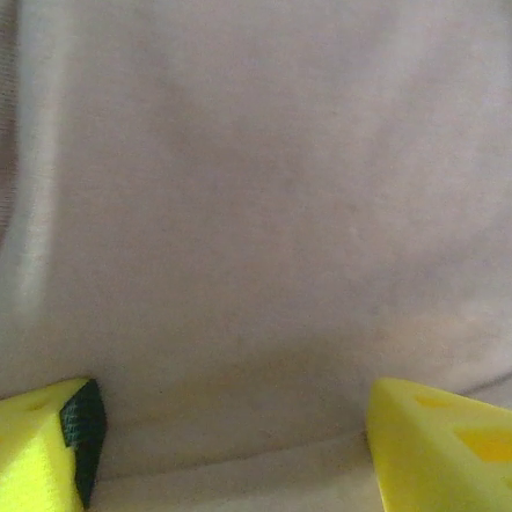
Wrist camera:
Q1. Which way and how far, on each of its three axes, should the hand travel to reach the garment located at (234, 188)? No need to be exact.
A1. right: 0.00 meters, up: 0.04 meters, forward: 0.02 meters

